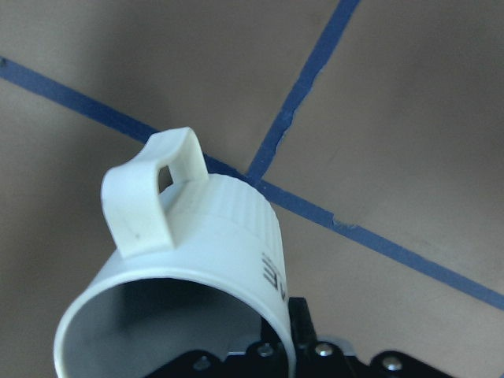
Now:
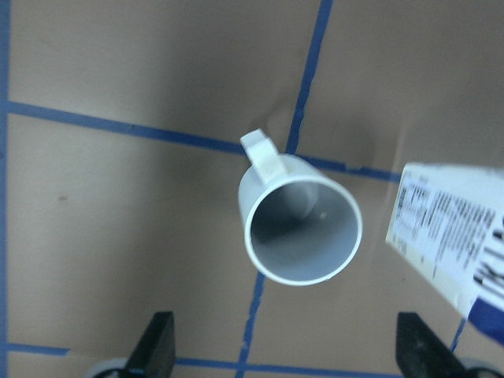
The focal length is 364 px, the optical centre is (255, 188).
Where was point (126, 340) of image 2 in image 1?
out of view
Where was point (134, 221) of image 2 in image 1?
out of view
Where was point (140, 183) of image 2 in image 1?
out of view
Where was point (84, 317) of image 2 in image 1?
out of view
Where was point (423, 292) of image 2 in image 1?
out of view
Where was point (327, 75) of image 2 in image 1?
[246, 142]
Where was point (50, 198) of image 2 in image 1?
out of view
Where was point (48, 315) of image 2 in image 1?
out of view
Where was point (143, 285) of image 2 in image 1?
out of view
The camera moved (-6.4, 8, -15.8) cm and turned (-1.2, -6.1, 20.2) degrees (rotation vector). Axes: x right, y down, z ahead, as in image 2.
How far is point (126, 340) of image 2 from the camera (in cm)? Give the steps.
Same point in image 1: out of view, so can't triangulate
Estimated depth ≈ 43.1 cm
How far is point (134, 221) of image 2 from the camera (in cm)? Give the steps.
Same point in image 1: out of view, so can't triangulate
Estimated depth ≈ 38.4 cm
